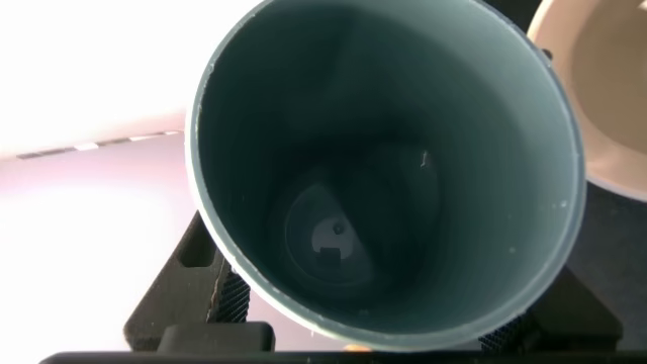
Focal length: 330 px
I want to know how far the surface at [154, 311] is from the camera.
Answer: 0.070 metres
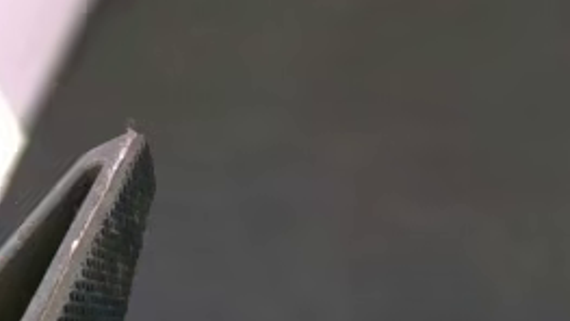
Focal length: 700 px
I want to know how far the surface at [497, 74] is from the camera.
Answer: 0.453 metres
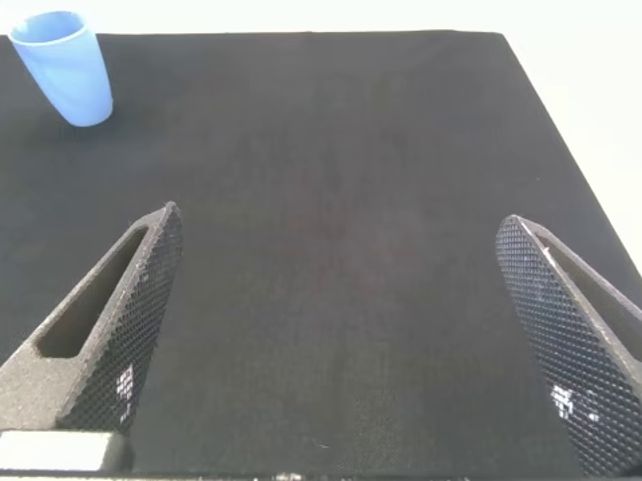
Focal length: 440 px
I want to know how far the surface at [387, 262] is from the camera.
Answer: 0.365 metres
